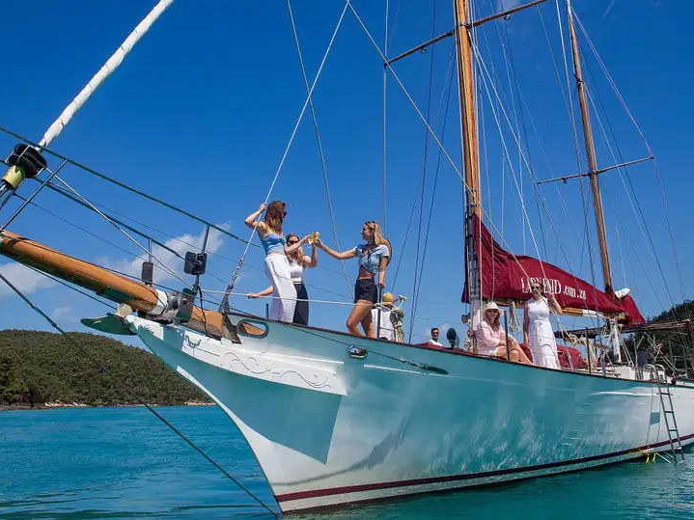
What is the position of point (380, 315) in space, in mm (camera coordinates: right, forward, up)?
(477, 8160, -790)

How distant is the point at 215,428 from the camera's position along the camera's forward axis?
39112mm

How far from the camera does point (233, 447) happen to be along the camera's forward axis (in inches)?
923

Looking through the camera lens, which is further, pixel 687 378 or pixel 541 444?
pixel 687 378

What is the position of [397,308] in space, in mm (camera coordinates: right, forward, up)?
(711, 8197, -684)

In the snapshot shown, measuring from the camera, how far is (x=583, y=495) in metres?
8.81

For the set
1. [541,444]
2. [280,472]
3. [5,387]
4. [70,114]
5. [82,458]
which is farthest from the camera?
[5,387]

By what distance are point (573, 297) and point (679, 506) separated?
4.98m

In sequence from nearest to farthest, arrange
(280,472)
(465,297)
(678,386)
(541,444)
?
(280,472) → (541,444) → (465,297) → (678,386)

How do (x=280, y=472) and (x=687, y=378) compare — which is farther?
(x=687, y=378)

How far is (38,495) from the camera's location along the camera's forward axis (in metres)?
11.3

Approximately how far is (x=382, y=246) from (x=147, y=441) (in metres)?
23.9

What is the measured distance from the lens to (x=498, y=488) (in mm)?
8884

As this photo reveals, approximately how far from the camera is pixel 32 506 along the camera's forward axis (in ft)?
32.6

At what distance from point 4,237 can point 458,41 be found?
9522 mm

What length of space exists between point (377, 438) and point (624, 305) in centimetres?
1142

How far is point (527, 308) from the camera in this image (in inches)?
396

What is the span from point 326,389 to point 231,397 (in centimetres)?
113

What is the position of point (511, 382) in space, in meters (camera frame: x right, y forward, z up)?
(2.39, 8.41, -1.78)

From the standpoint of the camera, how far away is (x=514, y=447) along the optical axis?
8819 mm

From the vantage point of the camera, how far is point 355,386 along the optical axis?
709 cm

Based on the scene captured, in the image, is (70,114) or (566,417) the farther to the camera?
(566,417)

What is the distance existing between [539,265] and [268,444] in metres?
6.79
